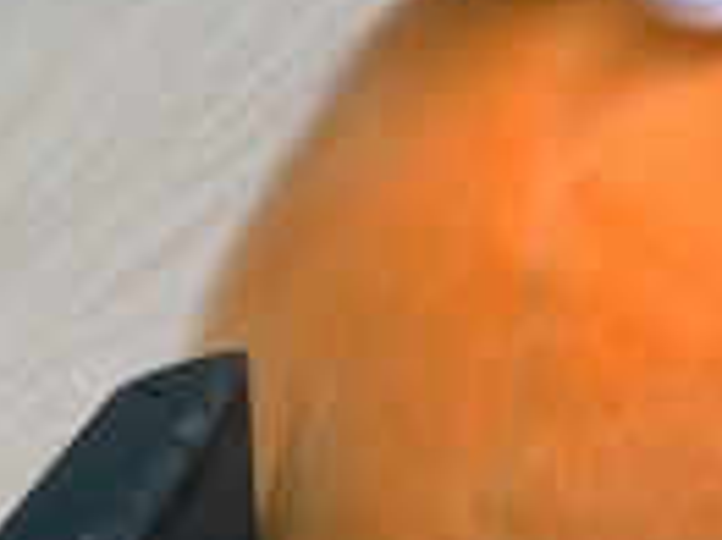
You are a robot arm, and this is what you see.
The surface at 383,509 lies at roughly 0.094 meters from the camera.
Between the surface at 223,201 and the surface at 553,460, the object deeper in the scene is the surface at 223,201.
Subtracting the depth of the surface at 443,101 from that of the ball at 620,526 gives -0.025 meters.
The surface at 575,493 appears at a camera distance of 0.102 meters.
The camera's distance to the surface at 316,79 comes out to 0.343 meters.
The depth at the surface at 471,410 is 0.107 meters.
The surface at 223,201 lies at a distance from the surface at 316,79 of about 0.060 meters.
